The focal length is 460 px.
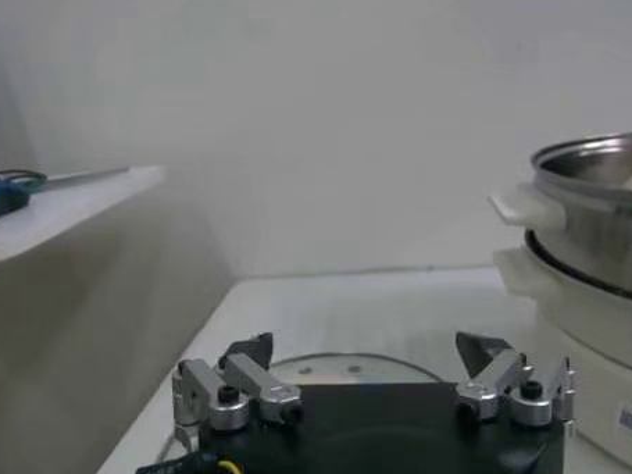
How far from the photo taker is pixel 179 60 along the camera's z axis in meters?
0.67

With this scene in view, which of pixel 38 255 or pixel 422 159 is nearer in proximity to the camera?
pixel 422 159

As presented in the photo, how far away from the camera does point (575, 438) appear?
37.0 cm

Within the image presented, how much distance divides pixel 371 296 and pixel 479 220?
0.21m

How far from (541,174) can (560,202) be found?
0.04 metres

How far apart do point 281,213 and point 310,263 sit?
0.10 m

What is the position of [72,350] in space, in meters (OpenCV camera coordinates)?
(-0.448, 0.210, 0.866)

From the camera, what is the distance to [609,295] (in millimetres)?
300

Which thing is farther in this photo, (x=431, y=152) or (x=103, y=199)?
(x=431, y=152)

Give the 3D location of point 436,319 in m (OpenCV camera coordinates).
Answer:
(0.157, 0.106, 0.584)

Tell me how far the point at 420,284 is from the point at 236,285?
29.5 cm

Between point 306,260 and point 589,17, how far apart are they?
535 mm

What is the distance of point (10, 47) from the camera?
696 millimetres

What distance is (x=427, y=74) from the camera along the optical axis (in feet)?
2.09

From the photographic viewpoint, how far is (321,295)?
0.69 m

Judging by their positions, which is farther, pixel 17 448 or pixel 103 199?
pixel 17 448

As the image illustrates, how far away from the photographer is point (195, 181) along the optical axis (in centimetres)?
73.1

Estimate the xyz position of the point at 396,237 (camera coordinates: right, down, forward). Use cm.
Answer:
(12.9, 0.0, 72.1)

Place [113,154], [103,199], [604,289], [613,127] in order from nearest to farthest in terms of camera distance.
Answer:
[604,289] < [103,199] < [613,127] < [113,154]

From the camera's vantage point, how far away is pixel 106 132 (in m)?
0.72

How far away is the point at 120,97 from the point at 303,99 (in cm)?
27.9

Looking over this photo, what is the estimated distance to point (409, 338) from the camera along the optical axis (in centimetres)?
54.9

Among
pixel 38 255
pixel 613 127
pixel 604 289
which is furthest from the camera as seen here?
pixel 38 255
